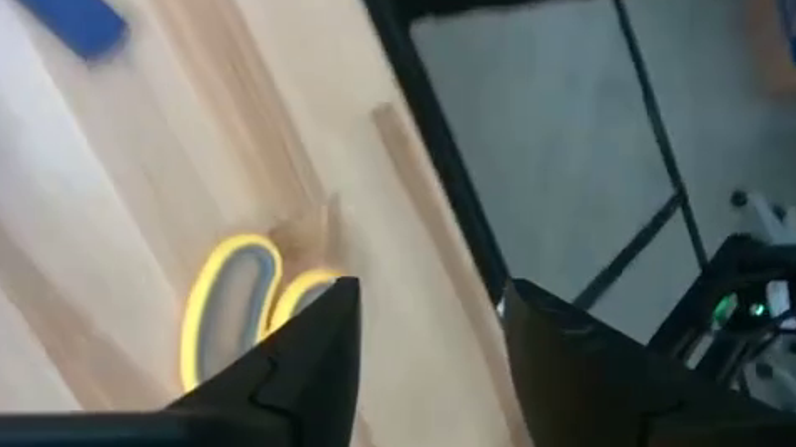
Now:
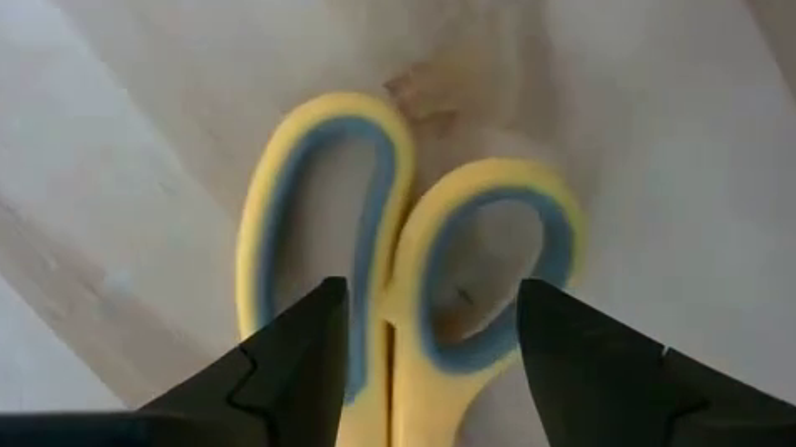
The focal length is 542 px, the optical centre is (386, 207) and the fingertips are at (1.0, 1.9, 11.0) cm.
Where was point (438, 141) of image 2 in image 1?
[293, 264]
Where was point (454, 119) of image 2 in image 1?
[299, 250]
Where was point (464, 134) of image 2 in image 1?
[305, 262]
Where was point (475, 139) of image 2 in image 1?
[311, 265]
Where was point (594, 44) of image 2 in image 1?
[363, 223]
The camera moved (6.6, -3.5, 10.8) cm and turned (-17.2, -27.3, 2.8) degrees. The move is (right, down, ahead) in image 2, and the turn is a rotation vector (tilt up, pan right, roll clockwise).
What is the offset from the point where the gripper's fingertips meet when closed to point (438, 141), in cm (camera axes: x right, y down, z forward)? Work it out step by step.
Match in image 1: (293, 264)
Lens distortion: small
Corrected for the turn = (293, 264) rotated by (17.2, 27.3, -2.8) degrees = (559, 94)
Shift in x = 559 − 438 = 121 px
Pixels from centre = 559 − 386 = 173 px
Depth = (focal length × move right − pixels from centre × move ahead) ÷ shift = (542 × 6.6 − 173 × 10.8) ÷ 121 = (3577.2 − 1868.4) ÷ 121 = 1708.8 ÷ 121 = 14.1 cm
Right of the camera = (x − centre x) × depth ÷ focal length = (438 − 386) × 14.1 ÷ 542 = 1.4 cm
Down from the camera = (y − centre y) × depth ÷ focal length = (141 − 207) × 14.1 ÷ 542 = -1.7 cm
From the fingertips = (right, down, depth) − fingertips = (1.4, -1.7, 14.1) − (1.0, 1.9, 11.0) = (0.4, -3.6, 3.1) cm
Is that point where the fingertips would close? no
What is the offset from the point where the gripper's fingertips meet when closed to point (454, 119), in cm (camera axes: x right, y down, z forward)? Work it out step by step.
Match in image 1: (299, 250)
Lens distortion: small
Corrected for the turn = (299, 250) rotated by (17.2, 27.3, -2.8) degrees = (565, 78)
Shift in x = 565 − 454 = 111 px
Pixels from centre = 565 − 386 = 179 px
Depth = (focal length × move right − pixels from centre × move ahead) ÷ shift = (542 × 6.6 − 179 × 10.8) ÷ 111 = (3577.2 − 1933.2) ÷ 111 = 1644 ÷ 111 = 14.8 cm
Right of the camera = (x − centre x) × depth ÷ focal length = (454 − 386) × 14.8 ÷ 542 = 1.9 cm
Down from the camera = (y − centre y) × depth ÷ focal length = (119 − 207) × 14.8 ÷ 542 = -2.4 cm
From the fingertips = (right, down, depth) − fingertips = (1.9, -2.4, 14.8) − (1.0, 1.9, 11.0) = (0.9, -4.3, 3.8) cm
Is that point where the fingertips would close? no
